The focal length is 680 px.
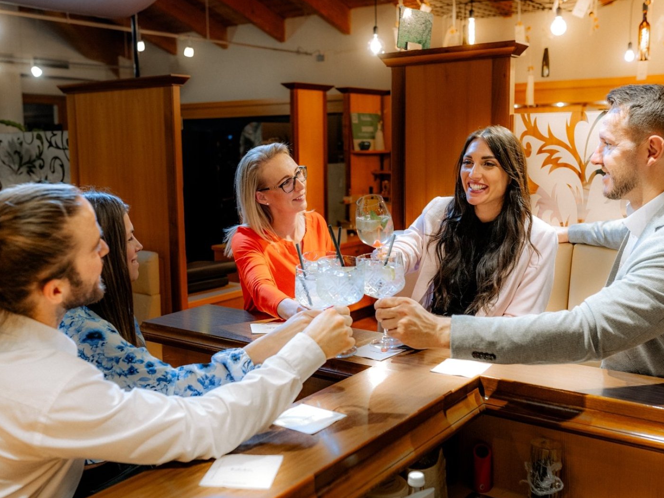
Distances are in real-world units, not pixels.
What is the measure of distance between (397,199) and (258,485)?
2907 mm

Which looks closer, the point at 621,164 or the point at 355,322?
the point at 621,164

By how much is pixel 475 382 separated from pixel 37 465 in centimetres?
103

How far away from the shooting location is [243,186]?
10.2 ft

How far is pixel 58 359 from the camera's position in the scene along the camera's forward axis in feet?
3.92

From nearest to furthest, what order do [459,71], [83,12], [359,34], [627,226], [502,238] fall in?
[627,226]
[502,238]
[459,71]
[83,12]
[359,34]

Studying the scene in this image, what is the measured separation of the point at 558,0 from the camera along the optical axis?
5.44m

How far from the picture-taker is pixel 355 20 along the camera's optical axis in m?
10.2

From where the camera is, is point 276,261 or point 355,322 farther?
point 355,322

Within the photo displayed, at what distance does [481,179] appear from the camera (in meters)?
2.61

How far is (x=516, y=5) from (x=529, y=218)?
685cm

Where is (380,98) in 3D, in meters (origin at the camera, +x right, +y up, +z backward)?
(0.67, 2.09, -9.44)

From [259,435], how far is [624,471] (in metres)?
0.86

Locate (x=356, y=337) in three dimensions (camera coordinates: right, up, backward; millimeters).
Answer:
(81, -289, -2234)

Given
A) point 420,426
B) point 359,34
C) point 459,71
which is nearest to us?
point 420,426

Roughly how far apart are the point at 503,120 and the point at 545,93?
5.47 metres

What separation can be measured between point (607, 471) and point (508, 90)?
237 centimetres

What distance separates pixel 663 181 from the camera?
70.8 inches

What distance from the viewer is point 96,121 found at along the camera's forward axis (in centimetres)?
542

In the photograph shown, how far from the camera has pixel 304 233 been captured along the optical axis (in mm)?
3151

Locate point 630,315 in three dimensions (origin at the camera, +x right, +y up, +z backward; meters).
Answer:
(0.69, -0.15, -1.58)

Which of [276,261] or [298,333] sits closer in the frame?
[298,333]

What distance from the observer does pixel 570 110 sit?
27.5 ft
